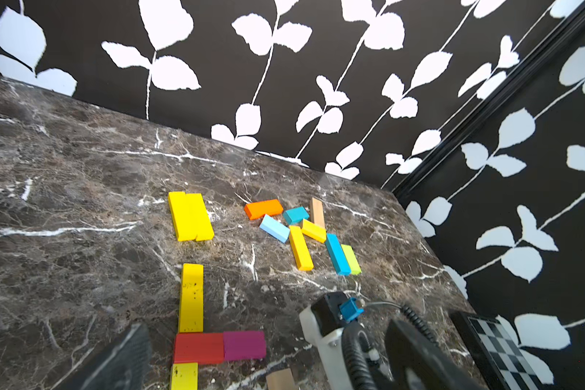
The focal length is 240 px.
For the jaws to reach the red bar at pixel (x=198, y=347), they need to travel 8.0 centimeters to the left, 20.5 centimeters down and 12.5 centimeters forward.
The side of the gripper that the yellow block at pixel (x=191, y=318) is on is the left.
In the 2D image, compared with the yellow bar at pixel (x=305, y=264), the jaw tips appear lower.
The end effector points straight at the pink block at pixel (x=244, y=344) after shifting 2.5 centimeters to the left and 22.6 centimeters down.
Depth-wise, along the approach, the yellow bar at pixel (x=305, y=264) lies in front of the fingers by 29.9 centimeters.
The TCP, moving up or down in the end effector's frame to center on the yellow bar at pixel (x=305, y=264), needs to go 23.8 centimeters down.
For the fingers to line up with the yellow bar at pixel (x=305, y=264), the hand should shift 7.9 centimeters to the right.
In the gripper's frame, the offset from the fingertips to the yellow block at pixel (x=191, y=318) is 9.4 centimeters to the left, 19.2 centimeters down and 15.2 centimeters forward.
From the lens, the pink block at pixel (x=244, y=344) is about 32.4 centimeters away.
